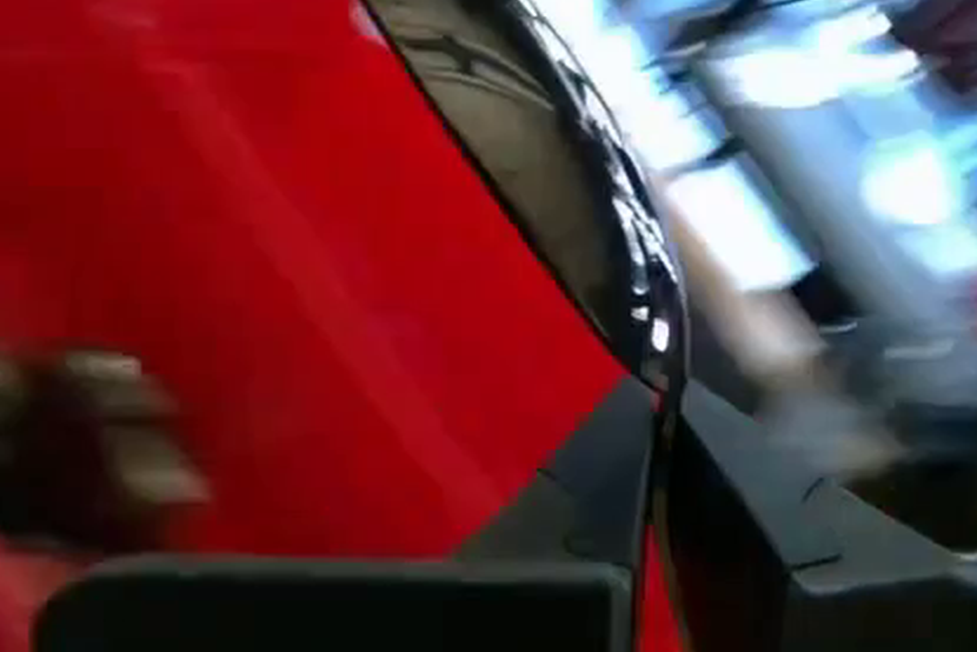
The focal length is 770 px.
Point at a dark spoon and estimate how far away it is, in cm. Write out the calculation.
Position in the image: (512, 109)
Edge pixels: (451, 132), (566, 50)
Size in the image = sqrt((566 - 451)**2 + (132 - 50)**2) = 141 px
Real size ~ 1.7 cm
Depth = focal length * real size / size in the image = 770 * 1.7 / 141 = 9.3 cm
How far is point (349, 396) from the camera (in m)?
0.213
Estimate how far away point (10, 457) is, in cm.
19.9
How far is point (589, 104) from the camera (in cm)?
9.5
